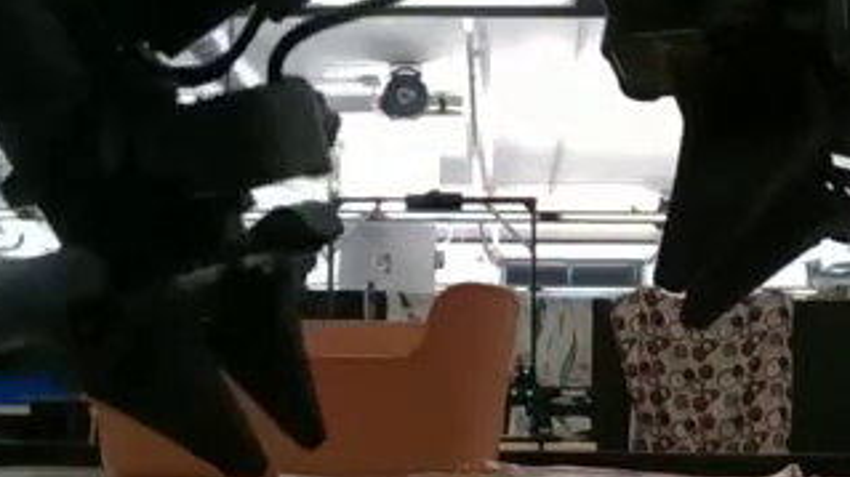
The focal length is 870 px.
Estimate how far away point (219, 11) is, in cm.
32.2
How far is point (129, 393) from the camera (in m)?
0.307
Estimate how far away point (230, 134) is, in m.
0.284
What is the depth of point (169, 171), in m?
0.294
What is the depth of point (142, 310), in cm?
28.2
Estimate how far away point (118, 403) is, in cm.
30.9
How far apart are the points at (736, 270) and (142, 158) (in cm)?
22.5
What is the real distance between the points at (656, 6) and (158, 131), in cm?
17.0
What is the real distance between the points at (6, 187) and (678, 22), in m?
0.248
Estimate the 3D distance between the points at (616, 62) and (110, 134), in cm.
20.0
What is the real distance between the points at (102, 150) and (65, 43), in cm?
4.4
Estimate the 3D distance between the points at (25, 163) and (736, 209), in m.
0.250
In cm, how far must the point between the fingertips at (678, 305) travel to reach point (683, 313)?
2.0
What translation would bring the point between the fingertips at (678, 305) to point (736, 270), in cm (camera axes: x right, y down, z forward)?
2.7, -1.4, 1.8
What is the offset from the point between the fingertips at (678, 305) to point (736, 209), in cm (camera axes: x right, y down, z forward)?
1.3, -3.1, -3.3
